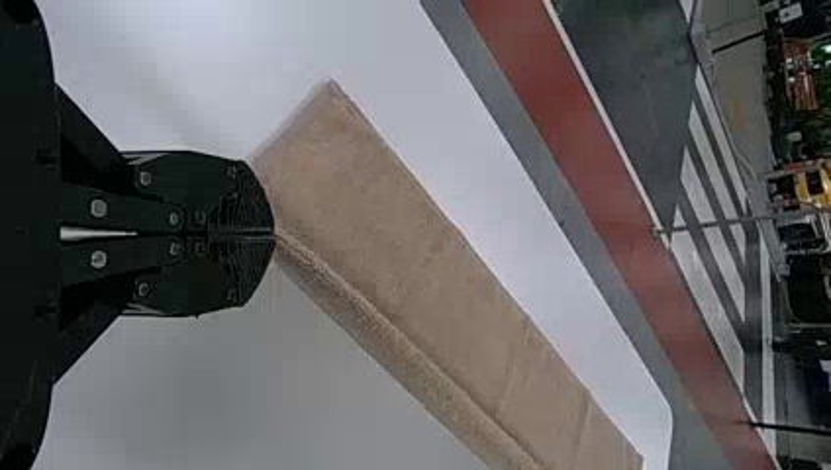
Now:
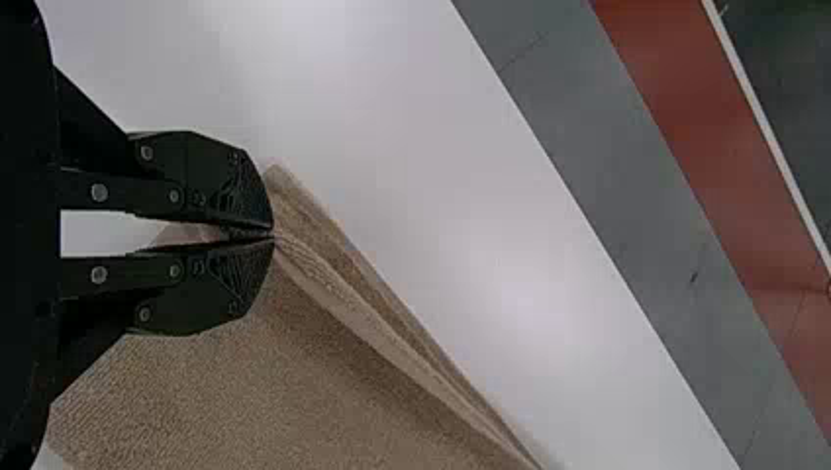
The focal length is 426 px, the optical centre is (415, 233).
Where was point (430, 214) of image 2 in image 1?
[408, 108]
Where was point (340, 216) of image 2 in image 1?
[362, 103]
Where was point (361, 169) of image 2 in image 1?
[369, 77]
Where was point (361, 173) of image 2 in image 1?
[369, 79]
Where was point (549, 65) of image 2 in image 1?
hidden
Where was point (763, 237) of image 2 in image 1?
[607, 194]
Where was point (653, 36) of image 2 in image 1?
[510, 32]
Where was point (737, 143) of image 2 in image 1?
[581, 120]
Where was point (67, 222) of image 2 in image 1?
[228, 90]
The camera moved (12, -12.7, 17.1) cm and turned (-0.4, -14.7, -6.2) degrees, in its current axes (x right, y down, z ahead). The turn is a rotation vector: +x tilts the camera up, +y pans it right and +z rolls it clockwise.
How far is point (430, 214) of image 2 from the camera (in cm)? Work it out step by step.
In image 1: (408, 108)
Lens distortion: small
Corrected for the turn = (408, 108) rotated by (0.4, 14.7, 6.2) degrees = (534, 107)
Shift in y = 107 - 214 = -107 px
Pixels from centre = 107 - 233 = -126 px
Depth = (focal length * move down - pixels from centre * move ahead) / shift = (426 * (-12.7) - (-126) * 17.1) / (-107) = (-5410.2 - (-2154.6)) / (-107) = -3255.6 / (-107) = 30.4 cm
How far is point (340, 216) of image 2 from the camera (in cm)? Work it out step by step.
In image 1: (362, 103)
Lens distortion: small
Corrected for the turn = (362, 103) rotated by (0.4, 14.7, 6.2) degrees = (486, 100)
Shift in x = 486 - 340 = 146 px
Pixels from centre = 486 - 415 = 71 px
Depth = (focal length * move right - pixels from centre * move ahead) / shift = (426 * 12 - 71 * 17.1) / 146 = (5112 - 1214.1) / 146 = 3897.9 / 146 = 26.7 cm
